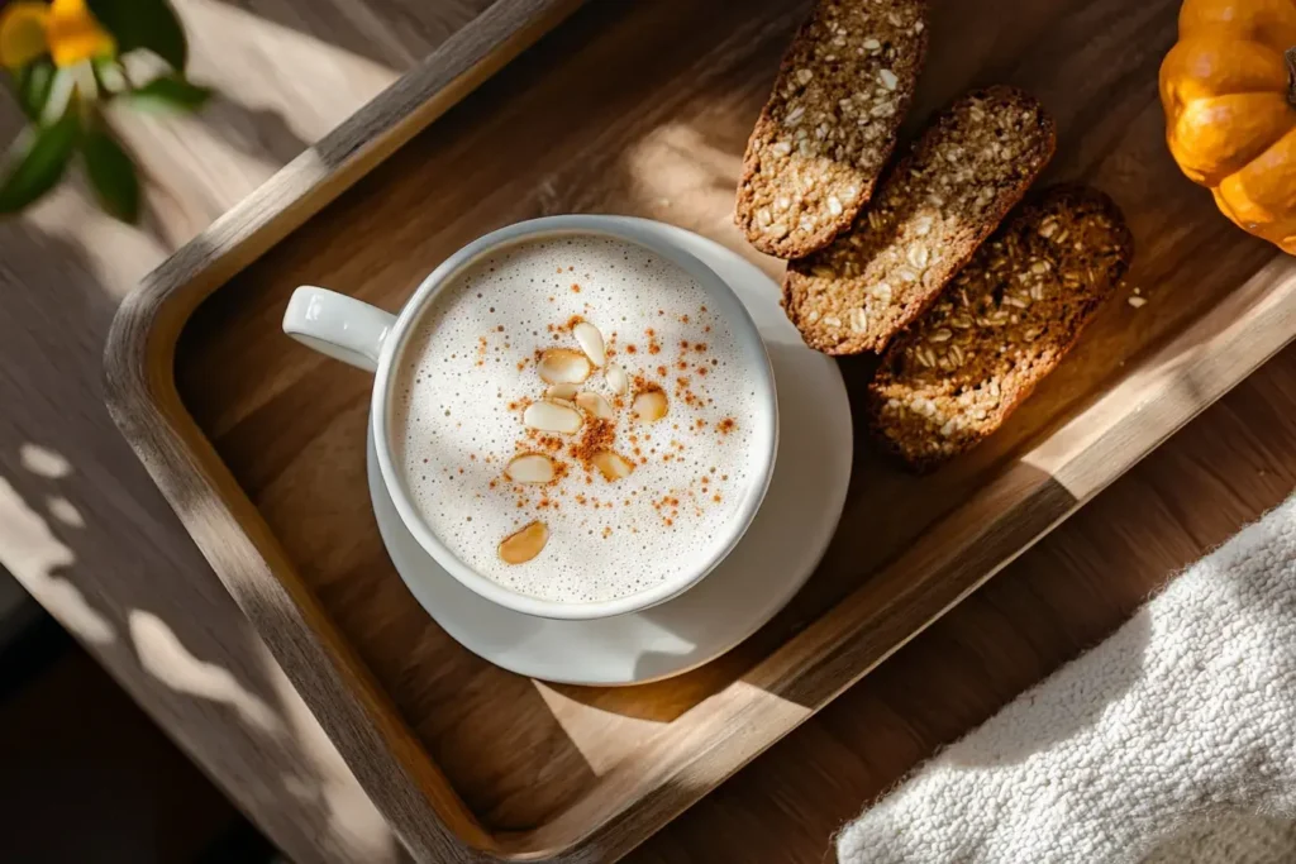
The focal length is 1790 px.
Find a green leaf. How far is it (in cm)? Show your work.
Location: (112, 175)
Edge pixels: (91, 129), (132, 223)
Apparent size = √((132 - 91)² + (223 - 129)²) = 103 px
Real size ≈ 2.9 cm
Distance from the camera = focal length × real size / apparent size = 1790 × 2.9 / 103 = 50.4 cm
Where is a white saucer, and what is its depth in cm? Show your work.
Location: (725, 586)
Edge pixels: (496, 663), (847, 407)
Apparent size = √((847 - 496)² + (663 - 407)²) = 434 px
Real size ≈ 12.9 cm
Distance from the camera = focal length × real size / apparent size = 1790 × 12.9 / 434 = 53.2 cm
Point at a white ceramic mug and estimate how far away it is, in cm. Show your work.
Location: (389, 343)
Edge pixels: (284, 316), (770, 468)
Apparent size = √((770 - 284)² + (468 - 316)²) = 509 px
Real size ≈ 14.0 cm
Distance from the camera = focal length × real size / apparent size = 1790 × 14.0 / 509 = 49.2 cm
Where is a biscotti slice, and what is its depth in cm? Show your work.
Location: (997, 327)
Edge pixels: (889, 448), (1110, 200)
Apparent size = √((1110 - 889)² + (448 - 200)²) = 332 px
Real size ≈ 10.0 cm
Distance from the camera = focal length × real size / apparent size = 1790 × 10.0 / 332 = 53.9 cm
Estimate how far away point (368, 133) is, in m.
0.524
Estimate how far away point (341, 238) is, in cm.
56.0
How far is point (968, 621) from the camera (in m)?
0.560
